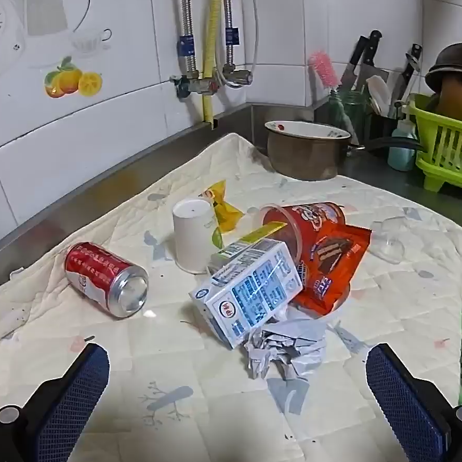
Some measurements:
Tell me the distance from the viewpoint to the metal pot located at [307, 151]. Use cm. 59.2 cm
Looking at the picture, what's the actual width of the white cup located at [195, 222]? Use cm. 5.7 cm
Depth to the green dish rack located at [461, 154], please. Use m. 0.523 m
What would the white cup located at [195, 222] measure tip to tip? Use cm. 10.0 cm
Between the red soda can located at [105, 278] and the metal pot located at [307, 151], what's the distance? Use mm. 446 mm
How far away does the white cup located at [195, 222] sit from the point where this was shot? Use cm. 38.7 cm
